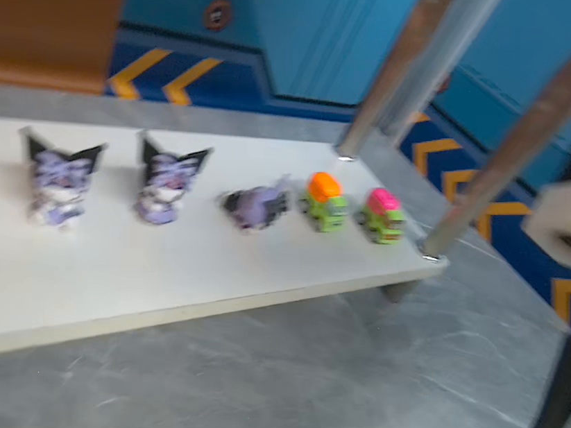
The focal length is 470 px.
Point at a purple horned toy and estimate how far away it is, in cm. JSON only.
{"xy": [257, 205], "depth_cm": 37.7}
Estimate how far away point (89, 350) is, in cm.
34.6
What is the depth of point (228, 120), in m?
0.686
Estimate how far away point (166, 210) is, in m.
0.355
